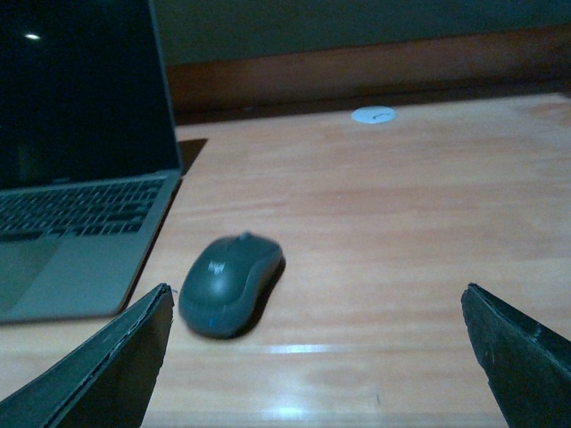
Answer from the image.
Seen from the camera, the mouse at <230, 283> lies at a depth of 9.2 inches.
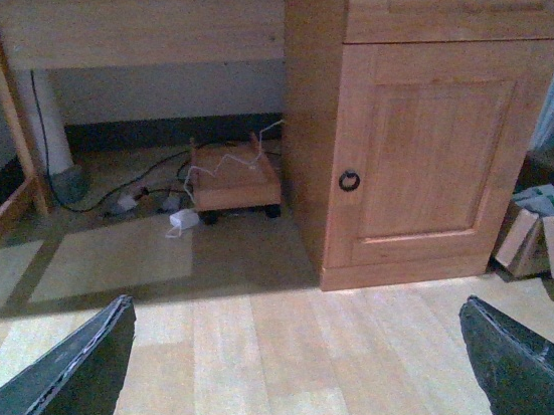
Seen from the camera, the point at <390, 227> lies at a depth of 35.5 inches.
